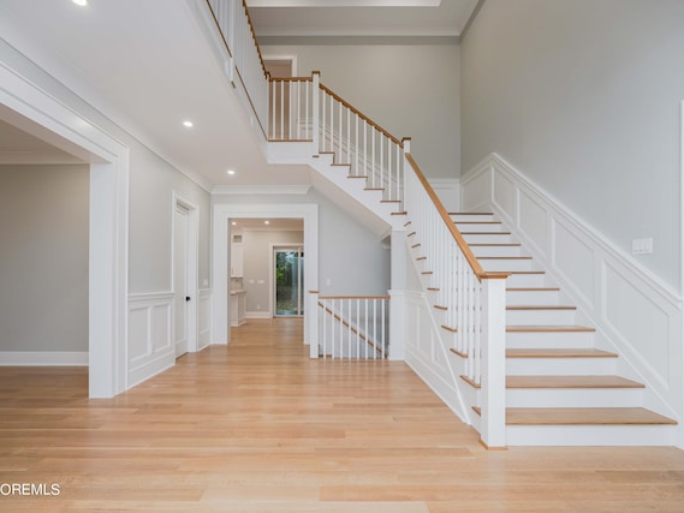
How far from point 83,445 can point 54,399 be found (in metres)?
1.30

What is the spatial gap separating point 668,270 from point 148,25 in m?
3.72

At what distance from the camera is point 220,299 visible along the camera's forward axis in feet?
21.5

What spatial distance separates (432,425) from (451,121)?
5.51 m

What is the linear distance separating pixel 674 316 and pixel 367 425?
2203 mm

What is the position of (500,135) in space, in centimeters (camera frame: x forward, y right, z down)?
(539, 212, -163)

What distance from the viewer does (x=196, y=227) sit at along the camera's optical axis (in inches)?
232

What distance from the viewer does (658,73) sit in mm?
2864

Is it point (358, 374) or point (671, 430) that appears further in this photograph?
point (358, 374)

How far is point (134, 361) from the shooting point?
13.0ft

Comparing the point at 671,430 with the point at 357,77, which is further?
the point at 357,77

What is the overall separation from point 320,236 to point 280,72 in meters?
4.53

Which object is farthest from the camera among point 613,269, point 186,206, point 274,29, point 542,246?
point 274,29

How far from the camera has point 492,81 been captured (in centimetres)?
569

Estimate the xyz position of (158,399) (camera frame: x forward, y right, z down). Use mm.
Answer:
(3532, -1691, 1311)

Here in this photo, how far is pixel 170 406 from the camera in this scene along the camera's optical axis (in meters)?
3.35

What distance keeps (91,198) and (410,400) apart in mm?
3505

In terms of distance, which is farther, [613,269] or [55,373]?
[55,373]

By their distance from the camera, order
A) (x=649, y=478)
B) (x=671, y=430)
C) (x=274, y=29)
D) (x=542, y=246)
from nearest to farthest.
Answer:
(x=649, y=478) → (x=671, y=430) → (x=542, y=246) → (x=274, y=29)

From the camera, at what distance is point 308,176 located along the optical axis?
5.99m

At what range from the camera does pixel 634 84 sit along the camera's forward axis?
122 inches

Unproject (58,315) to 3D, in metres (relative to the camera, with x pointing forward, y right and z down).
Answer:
(4.84, -3.61, 0.75)

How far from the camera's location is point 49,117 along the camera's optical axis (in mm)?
2753
